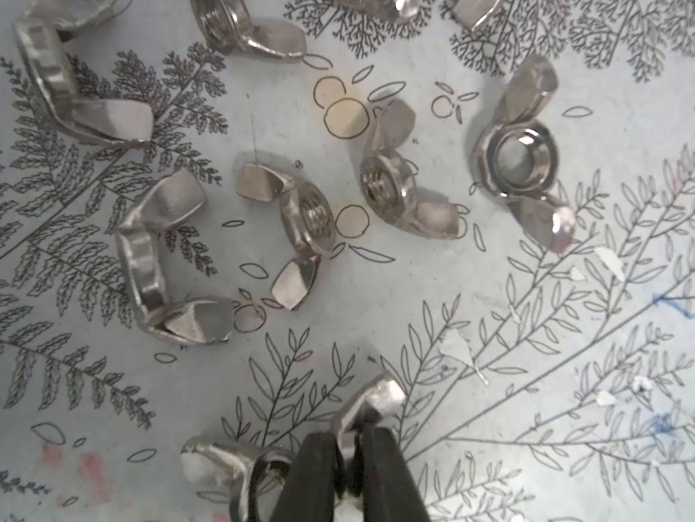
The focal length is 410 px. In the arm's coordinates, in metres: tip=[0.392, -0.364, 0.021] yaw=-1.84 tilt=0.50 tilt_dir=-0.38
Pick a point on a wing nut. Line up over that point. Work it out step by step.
Wing nut: at (243, 473)
Spot straight below the gripper: (340, 447)
Offset right in the picture ≈ -0.021 m
Offset up in the picture ≈ -0.003 m
Picture right, in the arm's axes = (cos(yaw), sin(yaw)) = (cos(-1.84), sin(-1.84)) = (-0.266, -0.964)
Picture up, in the arm's axes = (-sin(yaw), cos(yaw)) = (0.964, -0.266)
Move = offset right × picture right + offset up × picture up = -0.021 × (-0.266, -0.964) + (-0.003) × (0.964, -0.266) = (0.003, 0.021) m
New position = tip + move = (0.392, -0.364) + (0.003, 0.021) = (0.395, -0.343) m
Distance to move = √(0.003² + 0.021²) = 0.021 m
Already lined up (within 0.02 m)? 0.021 ≥ 0.02, so no
